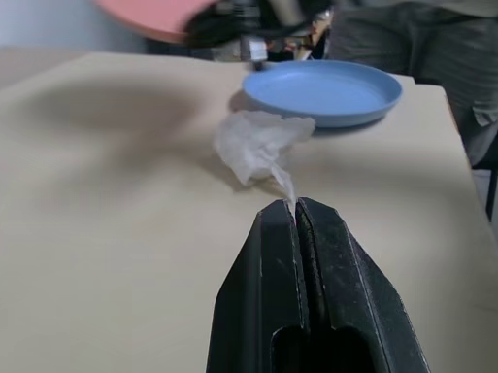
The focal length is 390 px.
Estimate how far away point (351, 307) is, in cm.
6.0
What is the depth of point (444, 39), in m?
0.813
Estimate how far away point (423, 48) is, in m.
0.838
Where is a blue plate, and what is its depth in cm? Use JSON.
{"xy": [337, 93], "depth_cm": 46.9}
